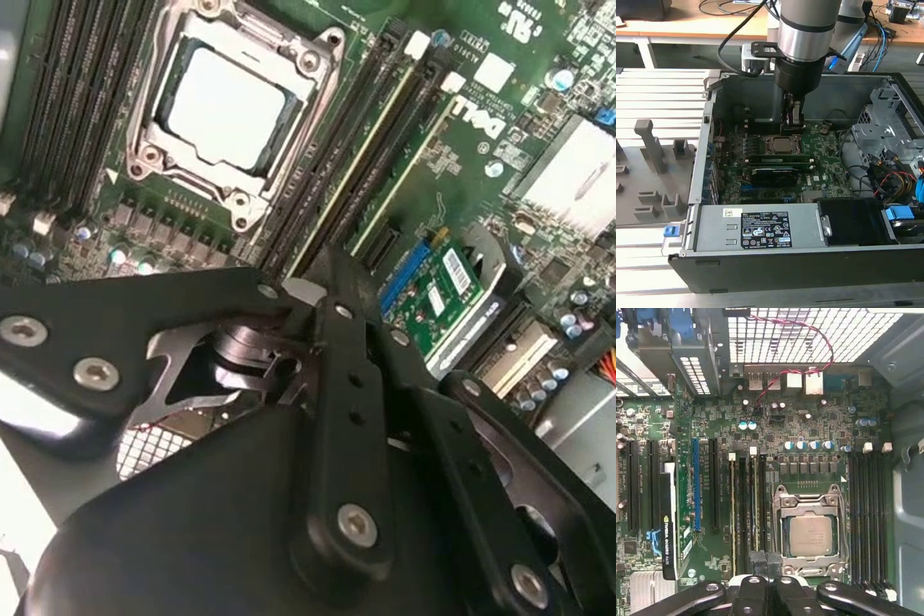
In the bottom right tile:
[request] Which object, pixel (x=913, y=369) or the large green motherboard at (x=801, y=411), has more distance to the camera?
[reply] The large green motherboard at (x=801, y=411) is further away.
[request] How far does the square metal CPU socket at (x=810, y=532) lie from the point of view of this shot?
[reply] The square metal CPU socket at (x=810, y=532) sits about 25.9 centimetres away.
[request] Does pixel (x=778, y=432) appear deeper in the image than pixel (x=922, y=385)?
[reply] Yes
[request] What's the depth of pixel (x=682, y=370) in this frame?
[reply] The camera is 18.2 centimetres from pixel (x=682, y=370).
